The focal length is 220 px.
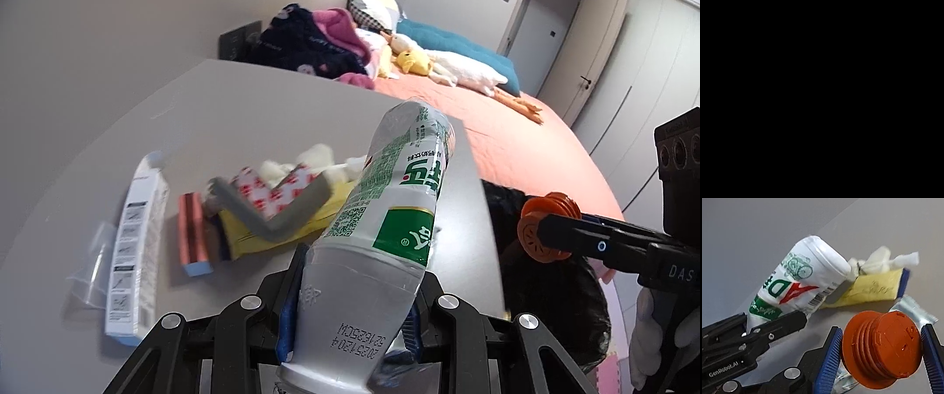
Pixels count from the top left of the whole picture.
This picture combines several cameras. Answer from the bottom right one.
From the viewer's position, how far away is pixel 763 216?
1.579ft

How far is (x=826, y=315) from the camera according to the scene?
1.040 ft

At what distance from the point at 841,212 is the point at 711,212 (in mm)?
337

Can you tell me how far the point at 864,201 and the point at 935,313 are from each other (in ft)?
1.29

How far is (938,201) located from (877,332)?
13.67 inches

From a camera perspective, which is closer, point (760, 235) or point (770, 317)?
point (770, 317)

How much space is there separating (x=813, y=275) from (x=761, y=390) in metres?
0.11

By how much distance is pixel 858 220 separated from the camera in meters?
0.45

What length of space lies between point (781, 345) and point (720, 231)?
1.016ft

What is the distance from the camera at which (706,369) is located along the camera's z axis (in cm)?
13.6

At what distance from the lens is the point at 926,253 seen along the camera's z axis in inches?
10.54

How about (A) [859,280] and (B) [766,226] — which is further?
(B) [766,226]

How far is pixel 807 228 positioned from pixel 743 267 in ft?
0.63

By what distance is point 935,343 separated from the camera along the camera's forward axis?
0.290ft

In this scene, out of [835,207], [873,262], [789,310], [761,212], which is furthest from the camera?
[835,207]

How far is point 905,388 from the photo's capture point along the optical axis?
7.13 inches

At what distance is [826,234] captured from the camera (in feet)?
1.66

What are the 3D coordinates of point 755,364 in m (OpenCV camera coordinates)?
(-0.054, 0.052, 0.157)

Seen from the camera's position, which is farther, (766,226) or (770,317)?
(766,226)

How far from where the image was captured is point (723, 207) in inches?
17.11

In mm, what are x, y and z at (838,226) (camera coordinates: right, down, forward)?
(32, -164, 495)

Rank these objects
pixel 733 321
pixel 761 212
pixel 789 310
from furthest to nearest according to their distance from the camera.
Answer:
pixel 761 212 → pixel 733 321 → pixel 789 310

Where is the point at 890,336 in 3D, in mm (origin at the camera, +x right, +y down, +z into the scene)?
(32, 20, 99)
